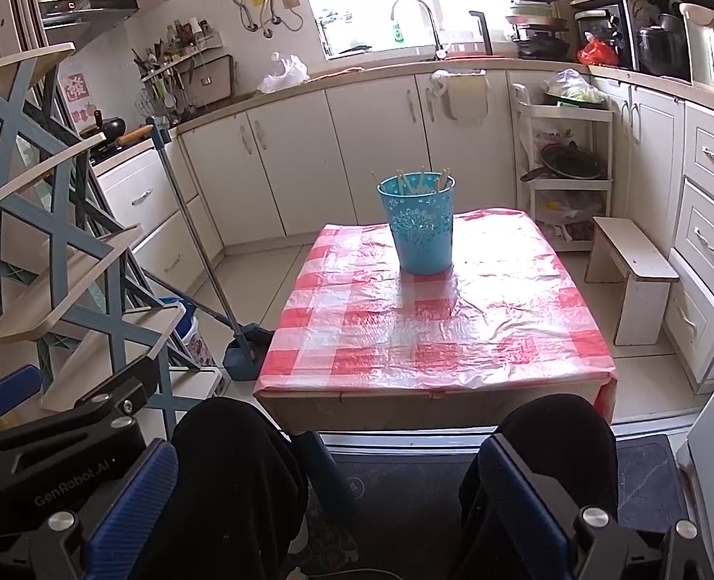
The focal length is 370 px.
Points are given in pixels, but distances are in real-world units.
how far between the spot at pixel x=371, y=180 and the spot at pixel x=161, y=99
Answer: The distance of the spot at pixel x=371, y=180 from the spot at pixel x=161, y=99 is about 1.36 m.
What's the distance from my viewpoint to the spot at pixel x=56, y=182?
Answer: The distance between the lens and the spot at pixel x=56, y=182 is 0.34 m.
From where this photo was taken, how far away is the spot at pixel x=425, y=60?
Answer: The depth of the spot at pixel x=425, y=60 is 1.66 m.
